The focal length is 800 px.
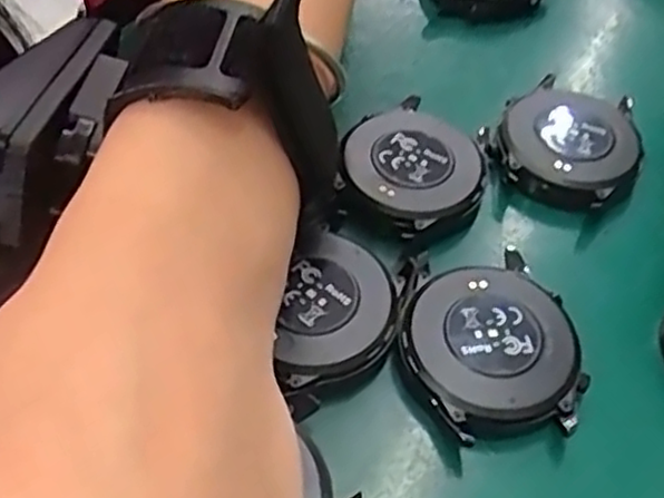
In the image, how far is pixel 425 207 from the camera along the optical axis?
22.3 cm

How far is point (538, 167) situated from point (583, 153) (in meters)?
0.015

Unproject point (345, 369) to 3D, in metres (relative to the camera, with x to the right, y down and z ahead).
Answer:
(0.003, 0.029, 0.193)

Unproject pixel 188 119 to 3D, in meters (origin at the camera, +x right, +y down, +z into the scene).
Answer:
(-0.031, -0.028, 0.173)

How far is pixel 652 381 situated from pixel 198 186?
0.128m

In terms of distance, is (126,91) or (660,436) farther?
(660,436)

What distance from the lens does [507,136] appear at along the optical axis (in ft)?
0.801

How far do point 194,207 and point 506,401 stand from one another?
85 millimetres

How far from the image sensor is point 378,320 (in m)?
0.199

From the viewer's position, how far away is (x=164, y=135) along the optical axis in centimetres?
17.1

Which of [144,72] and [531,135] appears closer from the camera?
[144,72]

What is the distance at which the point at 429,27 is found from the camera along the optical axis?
303 mm

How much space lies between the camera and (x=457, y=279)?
0.685ft

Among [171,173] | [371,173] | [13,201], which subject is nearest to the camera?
[171,173]

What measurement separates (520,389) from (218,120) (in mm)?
93

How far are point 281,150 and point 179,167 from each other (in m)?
0.029

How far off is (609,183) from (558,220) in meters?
0.018

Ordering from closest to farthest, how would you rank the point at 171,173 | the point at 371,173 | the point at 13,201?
the point at 171,173
the point at 13,201
the point at 371,173

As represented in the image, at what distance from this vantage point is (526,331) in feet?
0.648

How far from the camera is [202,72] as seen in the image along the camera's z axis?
173 millimetres

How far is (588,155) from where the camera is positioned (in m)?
0.240

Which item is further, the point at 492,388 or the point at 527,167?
the point at 527,167

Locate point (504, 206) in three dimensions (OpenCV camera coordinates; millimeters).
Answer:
(53, -13, 242)
